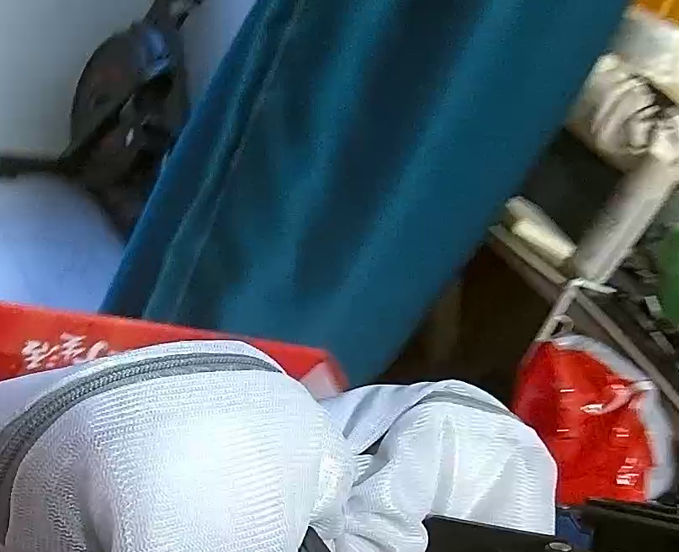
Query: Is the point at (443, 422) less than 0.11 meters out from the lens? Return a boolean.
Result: False
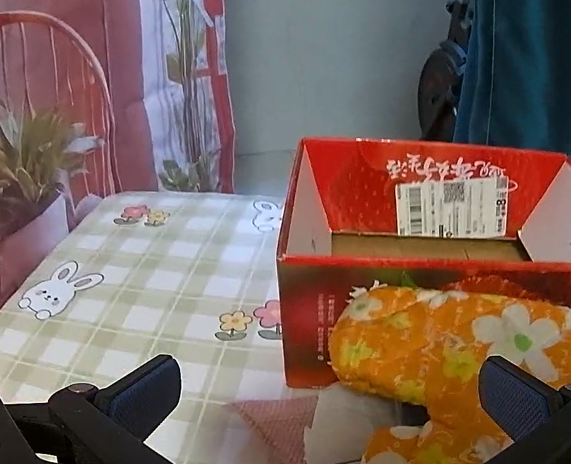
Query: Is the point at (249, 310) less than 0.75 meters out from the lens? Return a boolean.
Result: True
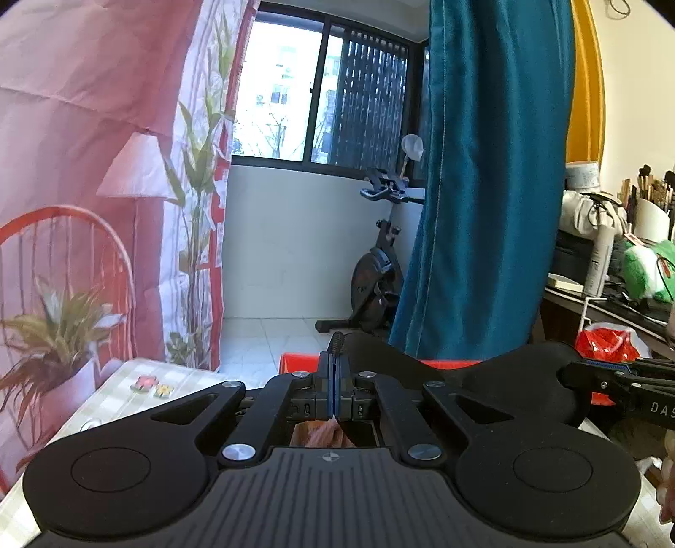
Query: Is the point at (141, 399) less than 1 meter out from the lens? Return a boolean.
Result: True
